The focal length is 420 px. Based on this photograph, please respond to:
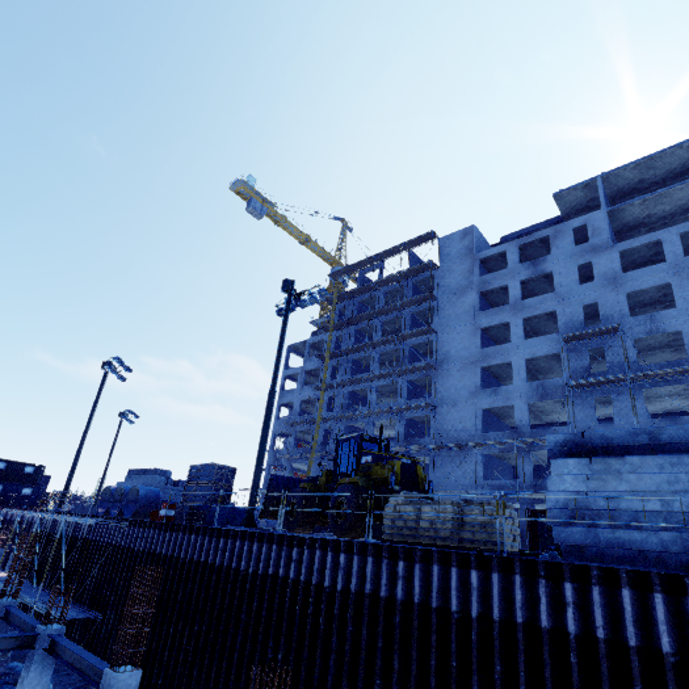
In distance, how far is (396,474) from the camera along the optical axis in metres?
14.8

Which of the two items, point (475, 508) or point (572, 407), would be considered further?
point (572, 407)

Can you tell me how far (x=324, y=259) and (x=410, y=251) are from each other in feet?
98.9

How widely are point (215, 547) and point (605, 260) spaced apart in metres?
35.5

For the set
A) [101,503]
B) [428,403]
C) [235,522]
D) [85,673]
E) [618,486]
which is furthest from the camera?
[428,403]

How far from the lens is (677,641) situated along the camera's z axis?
669 centimetres

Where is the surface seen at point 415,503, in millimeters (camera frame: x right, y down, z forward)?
(2150, 4800, 12300)

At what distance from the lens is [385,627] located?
1008cm

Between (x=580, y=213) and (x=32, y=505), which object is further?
(x=32, y=505)

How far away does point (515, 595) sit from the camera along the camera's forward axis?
849cm

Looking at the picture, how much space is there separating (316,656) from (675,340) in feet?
111

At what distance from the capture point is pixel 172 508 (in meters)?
20.2

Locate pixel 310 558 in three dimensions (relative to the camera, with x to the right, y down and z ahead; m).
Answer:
(-1.03, 6.56, 12.52)

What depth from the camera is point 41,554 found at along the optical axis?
26.4 metres

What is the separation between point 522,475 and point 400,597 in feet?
83.2

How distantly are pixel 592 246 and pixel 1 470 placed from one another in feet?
223

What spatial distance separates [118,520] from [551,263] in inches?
1490

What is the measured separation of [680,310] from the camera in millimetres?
29229

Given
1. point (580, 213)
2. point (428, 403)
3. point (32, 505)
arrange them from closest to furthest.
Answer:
point (428, 403) → point (580, 213) → point (32, 505)

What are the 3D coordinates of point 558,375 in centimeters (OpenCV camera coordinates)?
(2049, 307, 3915)

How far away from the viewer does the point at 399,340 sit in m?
45.3

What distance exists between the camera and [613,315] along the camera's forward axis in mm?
32108
